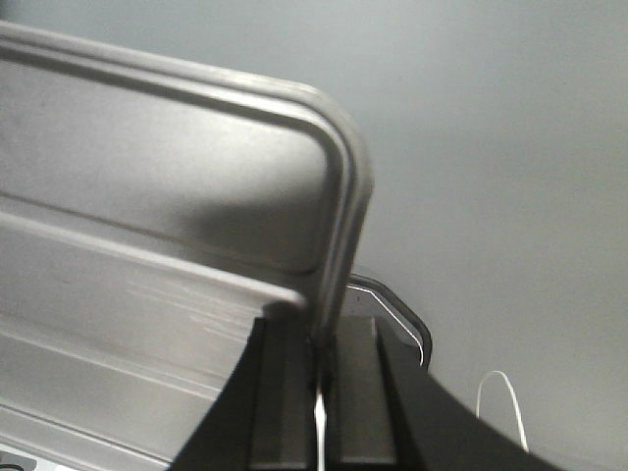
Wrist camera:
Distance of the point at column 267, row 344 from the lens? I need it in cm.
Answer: 10.2
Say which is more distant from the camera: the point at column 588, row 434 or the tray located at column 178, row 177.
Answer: point at column 588, row 434
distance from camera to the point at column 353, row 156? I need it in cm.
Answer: 11.0
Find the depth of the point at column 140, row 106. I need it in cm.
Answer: 11.7
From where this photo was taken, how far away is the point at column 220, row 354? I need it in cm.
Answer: 13.9
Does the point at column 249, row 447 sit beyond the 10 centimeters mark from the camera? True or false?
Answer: false
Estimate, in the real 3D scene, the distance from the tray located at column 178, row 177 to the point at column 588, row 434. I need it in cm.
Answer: 110.2
